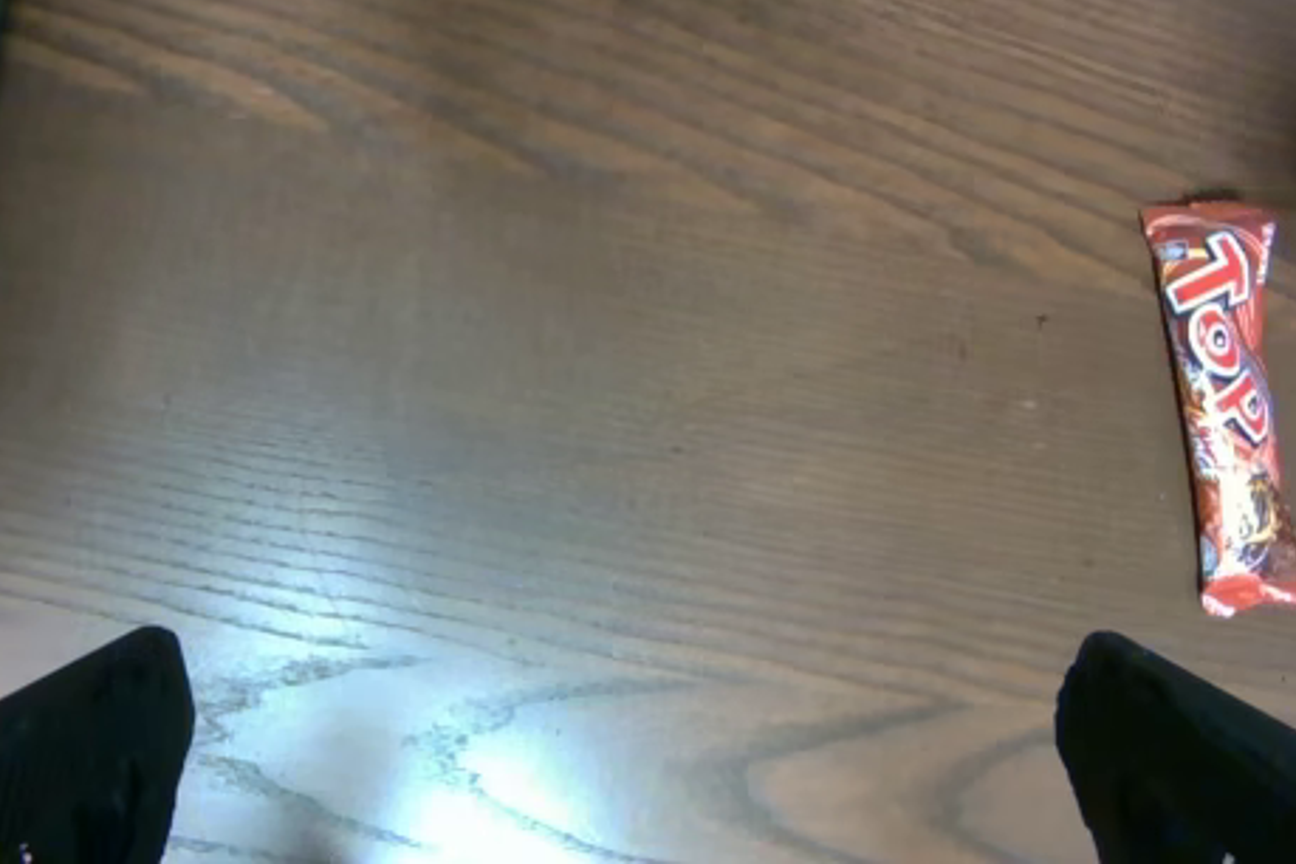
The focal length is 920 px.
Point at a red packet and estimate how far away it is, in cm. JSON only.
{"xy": [1212, 238], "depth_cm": 38.4}
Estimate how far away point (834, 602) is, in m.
0.369
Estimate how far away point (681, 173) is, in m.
0.346
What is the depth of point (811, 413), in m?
0.362
